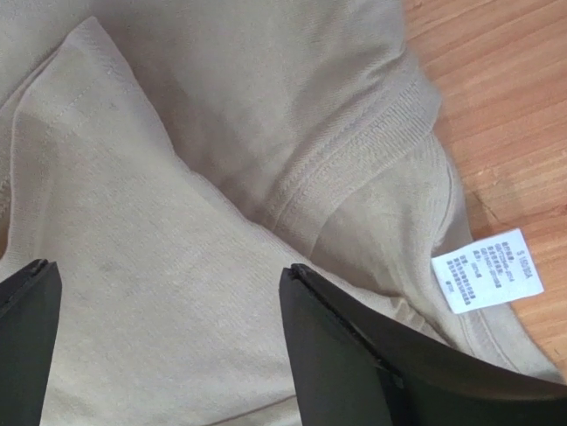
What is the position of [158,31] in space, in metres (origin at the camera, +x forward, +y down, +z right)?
(0.179, -0.059, -0.041)

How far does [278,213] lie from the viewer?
0.221m

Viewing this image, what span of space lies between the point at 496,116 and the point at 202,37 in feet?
0.363

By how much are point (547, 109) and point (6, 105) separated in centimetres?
19.2

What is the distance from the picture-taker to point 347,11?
19.0 cm

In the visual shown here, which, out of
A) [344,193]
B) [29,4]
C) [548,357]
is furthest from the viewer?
[548,357]

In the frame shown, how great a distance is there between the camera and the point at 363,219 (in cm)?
23.1

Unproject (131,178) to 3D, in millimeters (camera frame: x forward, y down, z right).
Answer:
(201, -13, -56)

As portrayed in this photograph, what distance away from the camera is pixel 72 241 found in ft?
0.684

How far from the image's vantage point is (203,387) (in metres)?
0.258

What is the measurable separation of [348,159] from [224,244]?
0.057 meters

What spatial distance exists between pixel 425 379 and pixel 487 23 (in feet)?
0.519

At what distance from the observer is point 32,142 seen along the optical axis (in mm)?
187

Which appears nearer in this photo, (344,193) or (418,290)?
(344,193)

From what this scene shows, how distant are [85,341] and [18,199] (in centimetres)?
7.2

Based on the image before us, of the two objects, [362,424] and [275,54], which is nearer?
[362,424]

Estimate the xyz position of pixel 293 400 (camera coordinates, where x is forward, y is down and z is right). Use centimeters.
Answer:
(27.3, 8.8, 0.3)

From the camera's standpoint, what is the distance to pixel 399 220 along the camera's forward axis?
23.5 cm

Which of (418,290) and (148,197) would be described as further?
(418,290)

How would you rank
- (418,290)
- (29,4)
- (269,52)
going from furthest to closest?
1. (418,290)
2. (269,52)
3. (29,4)

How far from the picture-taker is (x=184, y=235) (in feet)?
0.714

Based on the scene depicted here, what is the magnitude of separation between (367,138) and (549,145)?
70mm

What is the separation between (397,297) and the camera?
25.3 centimetres
